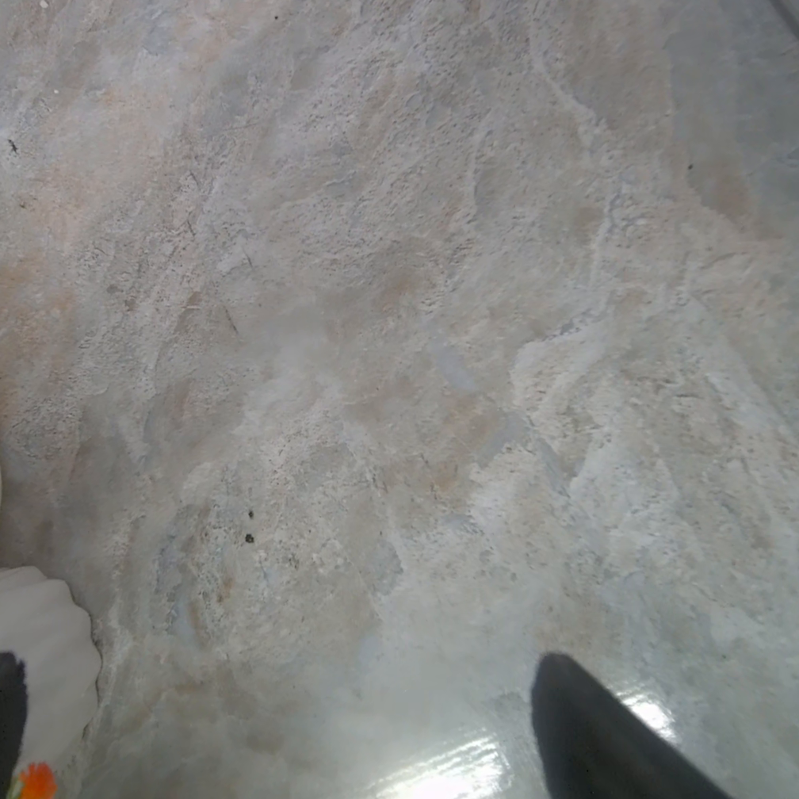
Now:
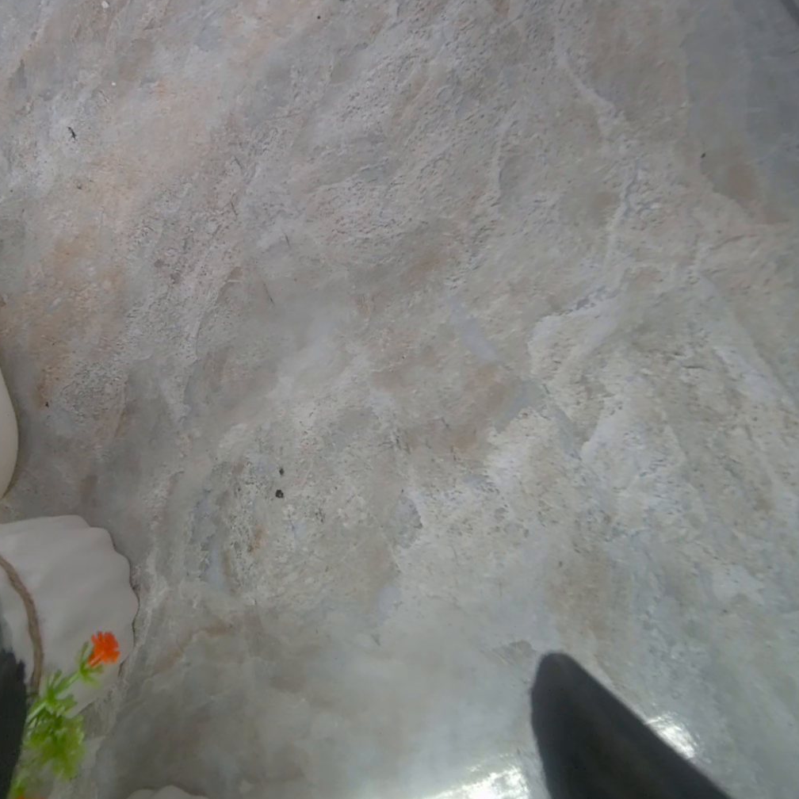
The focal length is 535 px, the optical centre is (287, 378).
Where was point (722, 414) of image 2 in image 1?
[716, 445]
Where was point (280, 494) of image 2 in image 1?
[250, 538]
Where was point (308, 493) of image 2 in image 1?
[280, 537]
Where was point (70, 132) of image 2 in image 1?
[11, 145]
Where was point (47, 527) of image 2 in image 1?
out of view
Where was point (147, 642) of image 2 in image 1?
[112, 702]
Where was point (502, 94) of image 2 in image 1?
[476, 101]
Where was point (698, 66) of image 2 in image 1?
[683, 70]
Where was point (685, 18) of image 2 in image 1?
[668, 18]
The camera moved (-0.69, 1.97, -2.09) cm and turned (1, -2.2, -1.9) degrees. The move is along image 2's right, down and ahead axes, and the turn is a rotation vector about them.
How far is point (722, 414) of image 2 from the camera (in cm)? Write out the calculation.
Match in image 1: (716, 445)
Lens distortion: small
Corrected for the turn = (716, 445) rotated by (-1, 2.2, 1.9) degrees = (749, 472)
Disparity in y = 472 - 414 = 58 px
Pixels from centre = 472 - 378 = 94 px
Depth = (focal length · move down - pixels from centre · move ahead) / disparity = (535 · 1.97 - 94 · (-2.09)) / 58 = (1053.95 - (-196.46)) / 58 = 1250.41 / 58 = 21.6 cm
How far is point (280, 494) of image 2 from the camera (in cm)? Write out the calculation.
Match in image 1: (250, 538)
Lens distortion: small, but non-square pixels can throw off triangulation
Estimated depth ≈ 27.7 cm
